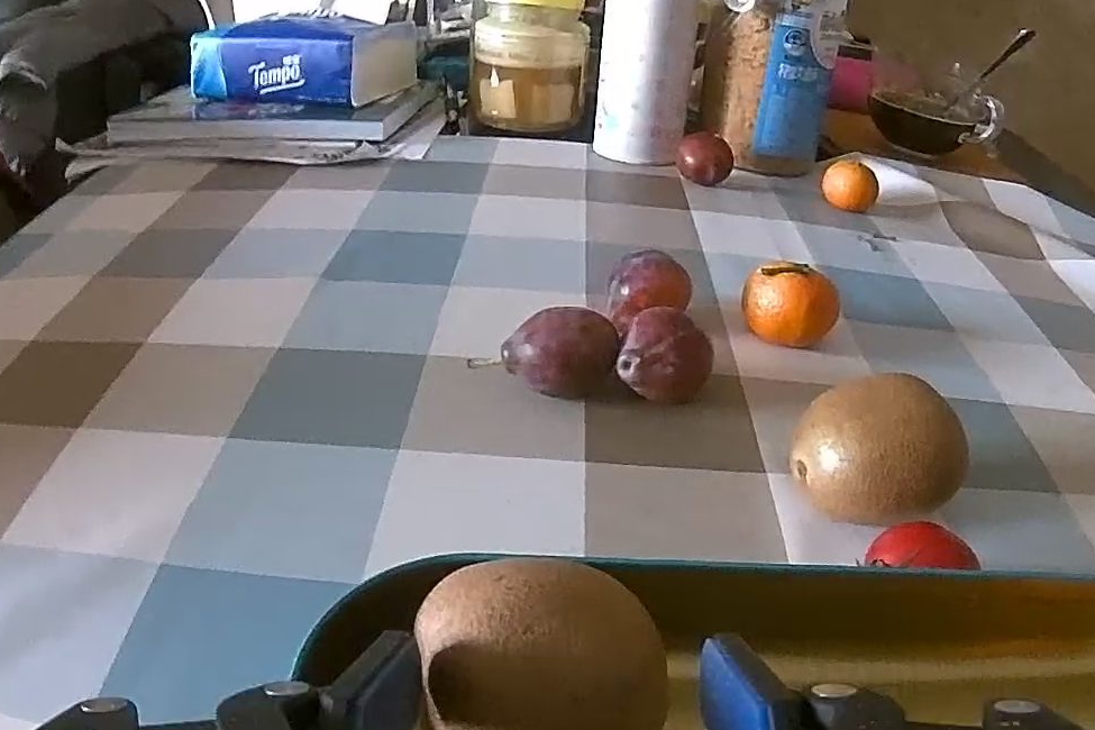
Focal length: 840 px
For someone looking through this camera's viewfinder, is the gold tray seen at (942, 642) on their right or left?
Right

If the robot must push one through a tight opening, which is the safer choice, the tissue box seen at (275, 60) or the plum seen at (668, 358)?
The plum

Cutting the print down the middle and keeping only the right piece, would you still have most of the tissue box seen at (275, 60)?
No

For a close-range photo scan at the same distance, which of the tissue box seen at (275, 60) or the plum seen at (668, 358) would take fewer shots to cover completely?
The plum

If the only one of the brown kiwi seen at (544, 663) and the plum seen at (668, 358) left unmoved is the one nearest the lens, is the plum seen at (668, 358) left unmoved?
No

